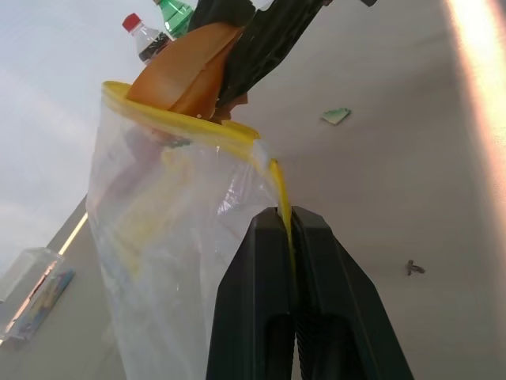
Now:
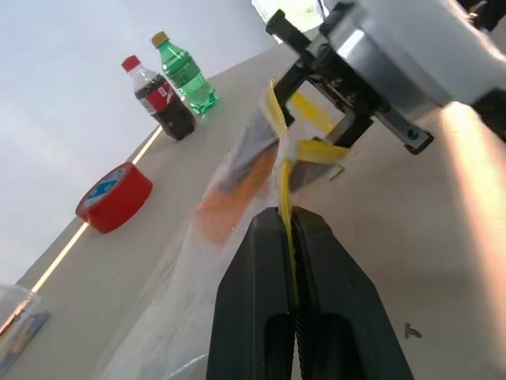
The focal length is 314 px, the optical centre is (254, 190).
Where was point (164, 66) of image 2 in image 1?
[167, 24]
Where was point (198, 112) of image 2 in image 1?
hidden
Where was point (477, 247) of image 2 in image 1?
[489, 179]
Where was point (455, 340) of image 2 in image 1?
[458, 274]
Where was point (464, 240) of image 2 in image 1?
[475, 173]
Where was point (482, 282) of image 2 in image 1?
[492, 214]
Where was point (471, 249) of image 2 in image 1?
[482, 182]
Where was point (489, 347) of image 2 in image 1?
[494, 278]
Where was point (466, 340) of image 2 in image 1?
[471, 273]
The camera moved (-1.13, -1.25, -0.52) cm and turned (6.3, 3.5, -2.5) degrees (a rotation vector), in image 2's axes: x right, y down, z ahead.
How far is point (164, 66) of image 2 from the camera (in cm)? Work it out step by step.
In image 1: (167, 24)
Lens distortion: small
Without the rotation = (167, 24) rotated by (-6.3, -3.5, 2.5) degrees = (157, 60)
Parallax in x = 157 - 164 = -7 px, too small to triangulate
Estimated depth: about 57.2 cm
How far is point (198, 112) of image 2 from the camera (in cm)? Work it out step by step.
In image 1: hidden, so can't triangulate
Estimated depth: about 63.5 cm
